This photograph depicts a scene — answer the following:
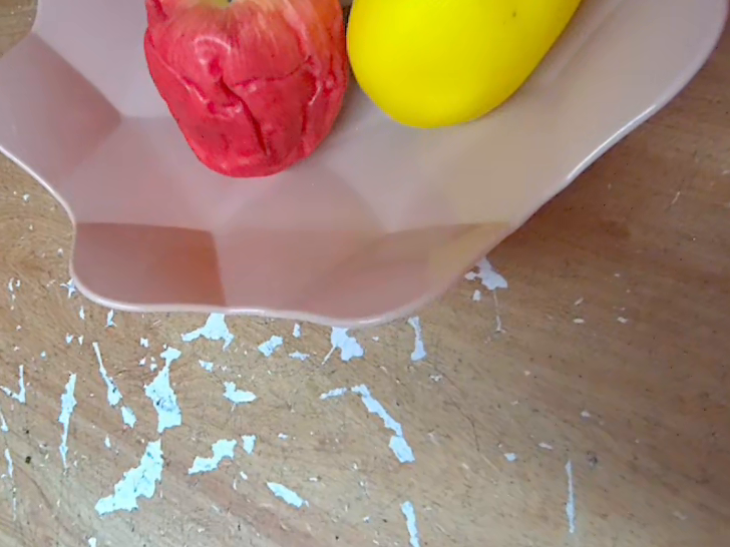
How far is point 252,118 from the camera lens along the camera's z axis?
9.03 inches

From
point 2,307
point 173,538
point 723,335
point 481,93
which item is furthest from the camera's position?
point 2,307

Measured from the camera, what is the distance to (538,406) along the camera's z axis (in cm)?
23.7

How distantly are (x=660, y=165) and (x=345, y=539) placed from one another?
160 mm

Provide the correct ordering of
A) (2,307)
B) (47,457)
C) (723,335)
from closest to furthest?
(723,335)
(47,457)
(2,307)

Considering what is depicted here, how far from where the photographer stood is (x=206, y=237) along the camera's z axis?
0.25 metres

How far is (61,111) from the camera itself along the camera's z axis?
256mm

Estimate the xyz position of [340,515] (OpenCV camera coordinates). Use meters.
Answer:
(-0.011, 0.081, 0.242)

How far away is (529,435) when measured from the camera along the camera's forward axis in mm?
235

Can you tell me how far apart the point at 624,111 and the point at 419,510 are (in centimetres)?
13.3

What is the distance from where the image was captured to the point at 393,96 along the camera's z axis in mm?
220

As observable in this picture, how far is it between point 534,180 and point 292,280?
0.251 feet

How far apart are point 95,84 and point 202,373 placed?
124 mm

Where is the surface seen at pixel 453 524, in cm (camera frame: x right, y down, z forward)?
(2.8, 7.9, 23.3)

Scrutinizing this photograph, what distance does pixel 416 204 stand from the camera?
0.23m

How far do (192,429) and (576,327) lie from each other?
0.15m

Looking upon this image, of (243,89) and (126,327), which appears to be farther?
(126,327)

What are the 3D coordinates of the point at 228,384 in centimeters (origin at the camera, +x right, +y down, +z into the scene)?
(-5.6, 4.2, 26.3)

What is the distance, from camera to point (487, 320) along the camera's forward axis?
0.811 ft

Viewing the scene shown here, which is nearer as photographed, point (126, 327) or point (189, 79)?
point (189, 79)

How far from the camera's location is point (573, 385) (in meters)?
0.24

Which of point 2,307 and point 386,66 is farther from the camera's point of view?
point 2,307

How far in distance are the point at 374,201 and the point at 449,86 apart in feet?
0.17
